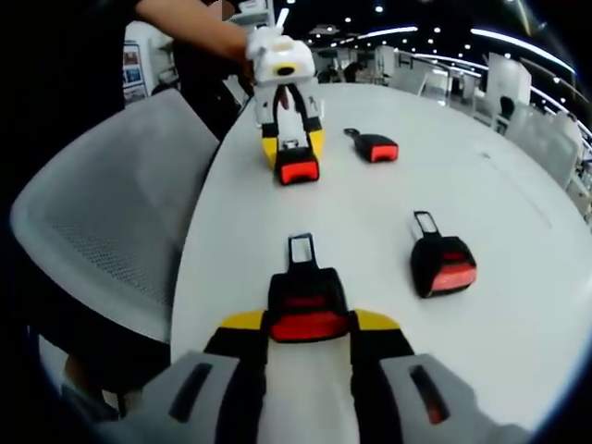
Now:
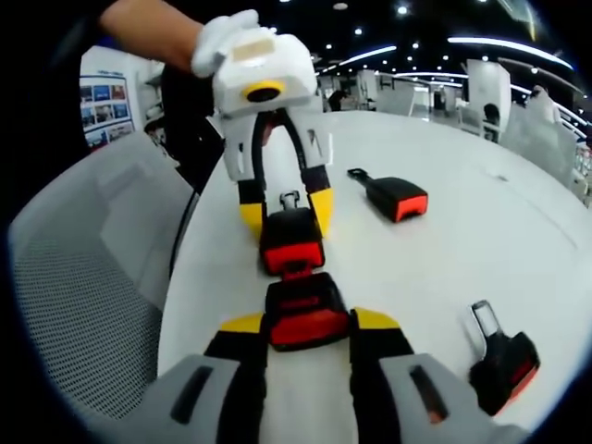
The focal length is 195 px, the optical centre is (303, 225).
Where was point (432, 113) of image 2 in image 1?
[449, 97]
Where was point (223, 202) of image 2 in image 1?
[243, 146]
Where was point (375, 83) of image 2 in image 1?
[393, 60]
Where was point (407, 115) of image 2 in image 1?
[416, 94]
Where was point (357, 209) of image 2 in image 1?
[345, 154]
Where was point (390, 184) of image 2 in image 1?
[372, 136]
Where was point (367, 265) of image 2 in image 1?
[344, 183]
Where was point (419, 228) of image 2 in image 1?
[389, 170]
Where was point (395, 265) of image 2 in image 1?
[363, 184]
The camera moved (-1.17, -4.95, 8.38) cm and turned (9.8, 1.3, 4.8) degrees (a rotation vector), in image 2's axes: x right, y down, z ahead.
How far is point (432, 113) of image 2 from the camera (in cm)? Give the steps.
In image 1: (449, 97)
Lens distortion: too large to triangulate
Depth ≈ 412.7 cm
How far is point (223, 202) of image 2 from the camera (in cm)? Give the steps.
In image 1: (243, 146)
Lens distortion: too large to triangulate
Depth ≈ 30.1 cm
